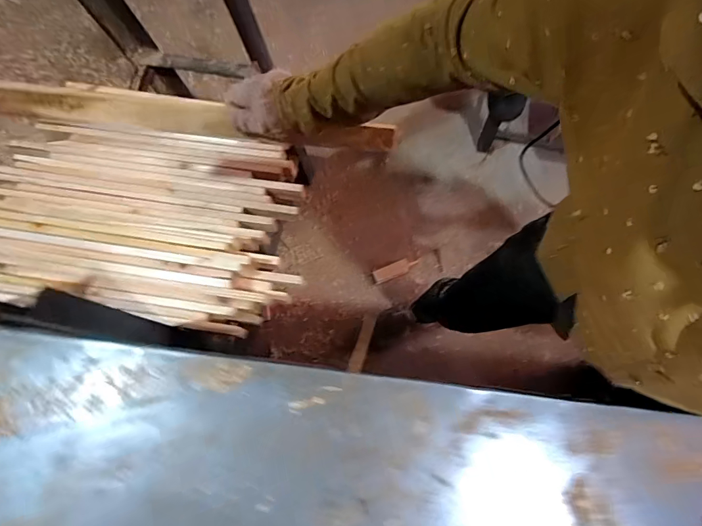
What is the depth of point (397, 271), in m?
1.269
